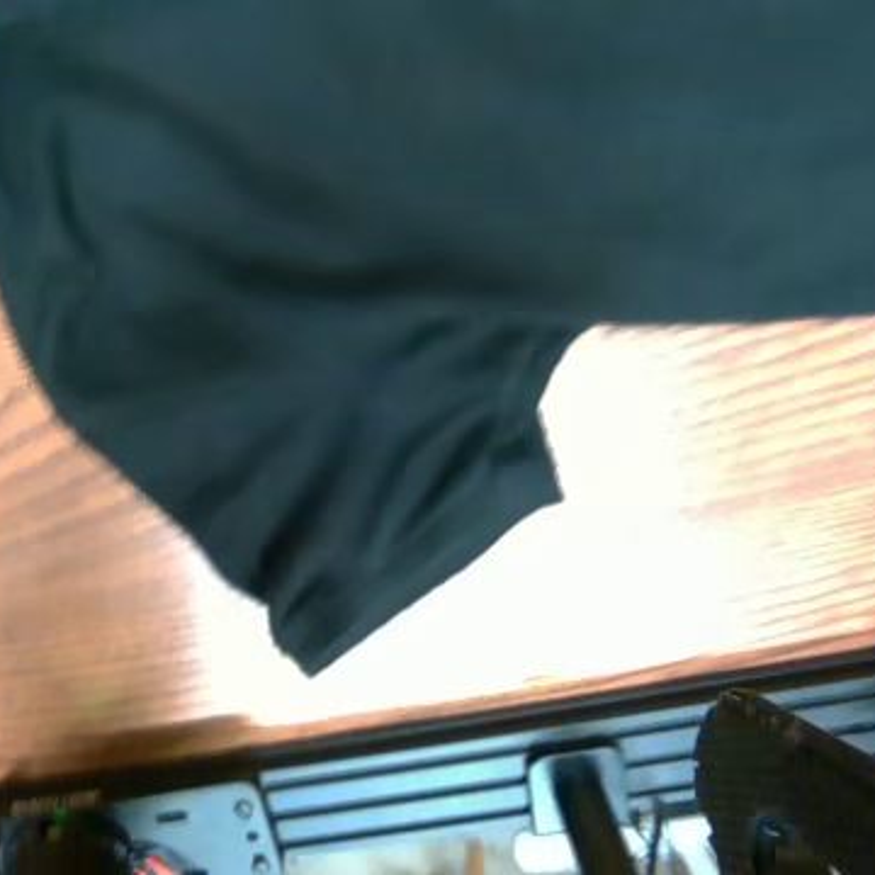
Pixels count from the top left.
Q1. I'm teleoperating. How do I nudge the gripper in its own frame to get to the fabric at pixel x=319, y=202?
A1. 0.5 centimetres to the left, then 2.2 centimetres up, then 22.9 centimetres forward.

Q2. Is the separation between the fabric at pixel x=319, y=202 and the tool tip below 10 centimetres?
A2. No.

